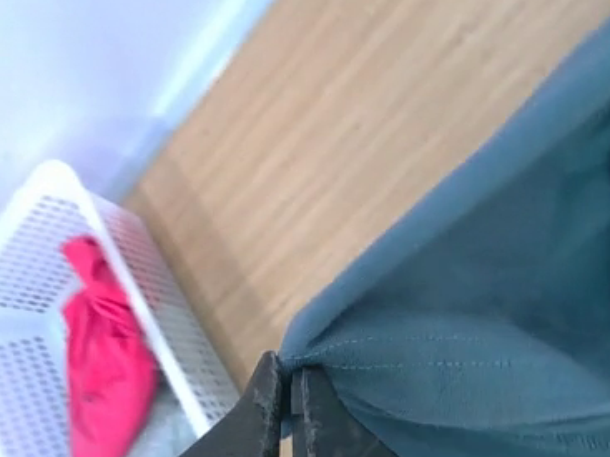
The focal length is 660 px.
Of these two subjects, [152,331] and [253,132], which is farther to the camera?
[253,132]

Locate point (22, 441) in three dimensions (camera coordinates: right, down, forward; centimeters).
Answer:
(-28.1, 21.1, 63.1)

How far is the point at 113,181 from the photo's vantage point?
0.70 m

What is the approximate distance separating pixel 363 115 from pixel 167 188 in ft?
0.72

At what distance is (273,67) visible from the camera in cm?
58.8

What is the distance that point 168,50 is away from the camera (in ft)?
2.04

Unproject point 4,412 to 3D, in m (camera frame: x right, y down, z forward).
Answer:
(-0.302, 0.185, 0.639)

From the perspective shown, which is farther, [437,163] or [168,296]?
[168,296]

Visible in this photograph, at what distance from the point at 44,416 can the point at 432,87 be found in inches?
19.70

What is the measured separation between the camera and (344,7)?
0.55m

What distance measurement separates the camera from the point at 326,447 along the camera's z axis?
3.46 inches

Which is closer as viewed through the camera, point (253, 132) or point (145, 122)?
point (253, 132)

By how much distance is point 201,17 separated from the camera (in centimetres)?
61.4

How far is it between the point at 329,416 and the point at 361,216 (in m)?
0.43

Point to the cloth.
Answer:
(572,316)

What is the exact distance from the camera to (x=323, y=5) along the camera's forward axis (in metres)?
0.56

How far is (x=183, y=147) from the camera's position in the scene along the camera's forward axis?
64.1 centimetres

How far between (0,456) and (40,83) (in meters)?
0.35
